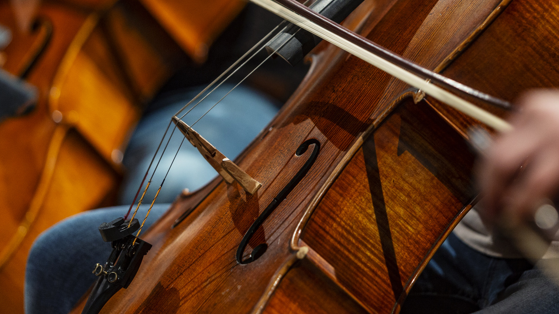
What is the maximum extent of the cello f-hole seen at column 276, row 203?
13.0 centimeters
